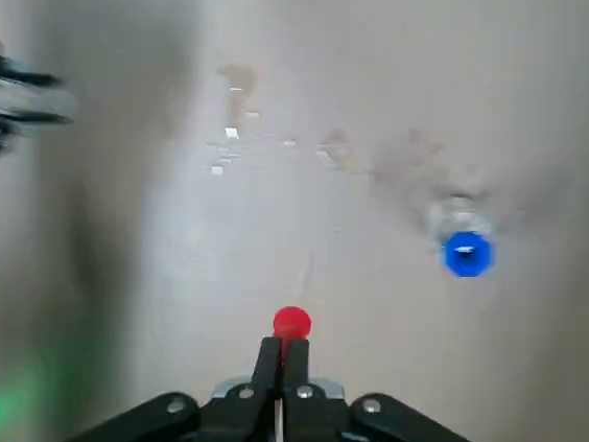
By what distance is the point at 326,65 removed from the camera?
408 mm

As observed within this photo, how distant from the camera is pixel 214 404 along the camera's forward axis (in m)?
0.105

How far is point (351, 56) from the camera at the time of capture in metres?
0.399

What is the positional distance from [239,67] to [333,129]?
12.3cm

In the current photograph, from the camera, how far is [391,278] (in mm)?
438

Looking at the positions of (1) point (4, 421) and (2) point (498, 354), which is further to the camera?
(1) point (4, 421)

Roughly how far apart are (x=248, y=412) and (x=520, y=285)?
1.258 ft

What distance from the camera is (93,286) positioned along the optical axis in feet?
1.864

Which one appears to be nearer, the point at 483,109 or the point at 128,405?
the point at 483,109

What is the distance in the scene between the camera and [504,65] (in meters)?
0.360

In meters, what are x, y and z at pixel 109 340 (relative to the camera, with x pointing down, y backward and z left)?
(0.169, -0.582, 0.262)

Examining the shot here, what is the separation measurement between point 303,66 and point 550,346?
1.262 feet

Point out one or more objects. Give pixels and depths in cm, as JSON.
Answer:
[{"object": "red-bulbed dropper", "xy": [292, 322], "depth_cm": 17.1}]

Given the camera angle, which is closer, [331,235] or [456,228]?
[456,228]

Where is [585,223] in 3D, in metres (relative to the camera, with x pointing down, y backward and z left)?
(0.002, -0.369, -0.275)

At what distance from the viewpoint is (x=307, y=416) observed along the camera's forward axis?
98 millimetres

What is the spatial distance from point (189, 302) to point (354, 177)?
0.268 meters

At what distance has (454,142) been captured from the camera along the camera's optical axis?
1.272 ft
